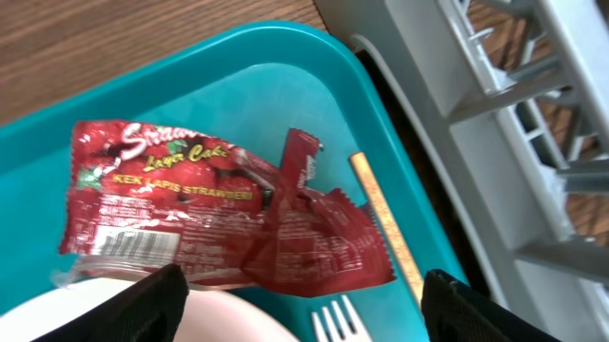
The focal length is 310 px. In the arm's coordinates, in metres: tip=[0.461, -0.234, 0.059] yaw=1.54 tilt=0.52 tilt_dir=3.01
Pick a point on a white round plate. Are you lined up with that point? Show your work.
White round plate: pixel (221, 318)
Spot straight below the gripper: (298, 254)
Gap right in the picture ≈ -0.031 m
Gap up in the picture ≈ -0.024 m
Picture right, in the arm's axes = (cos(yaw), sin(yaw)) = (cos(1.54), sin(1.54)) = (0.031, 1.000)
Picture up, in the arm's axes = (-sin(yaw), cos(yaw)) = (-1.000, 0.031)
Move = gap right · picture right + gap up · picture up = -0.031 · (0.031, 1.000) + (-0.024) · (-1.000, 0.031) = (0.023, -0.032) m
Target = tip + move = (0.461, -0.234) + (0.023, -0.032) = (0.484, -0.266) m
Length of the move = √(0.023² + (-0.032)²) = 0.039 m
Lined up (within 0.02 m)? 0.039 ≥ 0.02, so no
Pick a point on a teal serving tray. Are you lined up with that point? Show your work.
Teal serving tray: pixel (269, 79)
Spot straight below the gripper: (298, 254)
Gap right in the picture ≈ -0.014 m
Gap up in the picture ≈ 0.084 m
Picture right, in the arm's axes = (cos(yaw), sin(yaw)) = (cos(1.54), sin(1.54)) = (0.031, 1.000)
Picture up, in the arm's axes = (-sin(yaw), cos(yaw)) = (-1.000, 0.031)
Move = gap right · picture right + gap up · picture up = -0.014 · (0.031, 1.000) + 0.084 · (-1.000, 0.031) = (-0.084, -0.011) m
Target = tip + move = (0.461, -0.234) + (-0.084, -0.011) = (0.377, -0.245) m
Length of the move = √((-0.084)² + (-0.011)²) = 0.085 m
Lined up (within 0.02 m)? 0.085 ≥ 0.02, so no
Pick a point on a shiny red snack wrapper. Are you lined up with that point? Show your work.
Shiny red snack wrapper: pixel (181, 200)
Spot straight below the gripper: (298, 254)
Gap right in the picture ≈ -0.051 m
Gap up in the picture ≈ 0.023 m
Picture right, in the arm's axes = (cos(yaw), sin(yaw)) = (cos(1.54), sin(1.54)) = (0.031, 1.000)
Picture up, in the arm's axes = (-sin(yaw), cos(yaw)) = (-1.000, 0.031)
Move = gap right · picture right + gap up · picture up = -0.051 · (0.031, 1.000) + 0.023 · (-1.000, 0.031) = (-0.025, -0.050) m
Target = tip + move = (0.461, -0.234) + (-0.025, -0.050) = (0.436, -0.284) m
Length of the move = √((-0.025)² + (-0.050)²) = 0.056 m
Lined up (within 0.02 m)? 0.056 ≥ 0.02, so no
